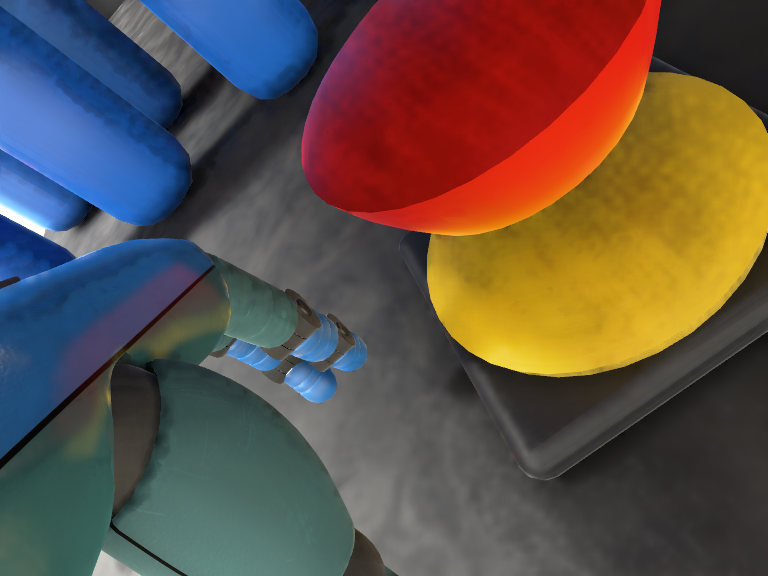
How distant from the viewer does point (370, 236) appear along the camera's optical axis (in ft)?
1.011

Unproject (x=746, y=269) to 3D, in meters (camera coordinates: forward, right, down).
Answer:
(0.156, 0.097, -0.005)

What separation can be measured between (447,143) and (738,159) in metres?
0.098

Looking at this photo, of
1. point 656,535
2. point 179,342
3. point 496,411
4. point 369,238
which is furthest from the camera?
point 369,238

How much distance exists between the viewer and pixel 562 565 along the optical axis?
0.564ft

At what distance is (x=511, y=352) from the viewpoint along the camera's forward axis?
0.185m

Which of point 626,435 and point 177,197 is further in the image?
point 177,197

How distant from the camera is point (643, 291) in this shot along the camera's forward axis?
0.536ft

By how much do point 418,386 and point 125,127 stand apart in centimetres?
32.7

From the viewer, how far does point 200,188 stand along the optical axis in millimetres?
488

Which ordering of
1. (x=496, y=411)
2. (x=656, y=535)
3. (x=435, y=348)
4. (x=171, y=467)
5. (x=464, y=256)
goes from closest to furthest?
(x=171, y=467) → (x=656, y=535) → (x=496, y=411) → (x=464, y=256) → (x=435, y=348)

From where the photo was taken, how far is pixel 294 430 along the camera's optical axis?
0.310 feet

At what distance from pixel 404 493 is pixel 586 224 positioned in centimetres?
11.8

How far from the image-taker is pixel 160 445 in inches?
3.05

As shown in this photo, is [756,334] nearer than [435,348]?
Yes

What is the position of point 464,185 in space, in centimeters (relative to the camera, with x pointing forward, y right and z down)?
(12.0, 1.7, -2.1)

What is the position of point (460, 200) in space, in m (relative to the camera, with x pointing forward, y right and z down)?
(0.125, 0.017, -0.019)

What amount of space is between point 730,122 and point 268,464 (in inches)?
6.59

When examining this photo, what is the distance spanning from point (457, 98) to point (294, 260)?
0.231 metres

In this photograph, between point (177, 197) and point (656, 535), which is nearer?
point (656, 535)

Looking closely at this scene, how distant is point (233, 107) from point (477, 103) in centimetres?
45.8

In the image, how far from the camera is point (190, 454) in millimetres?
79

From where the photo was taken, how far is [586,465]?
182 millimetres
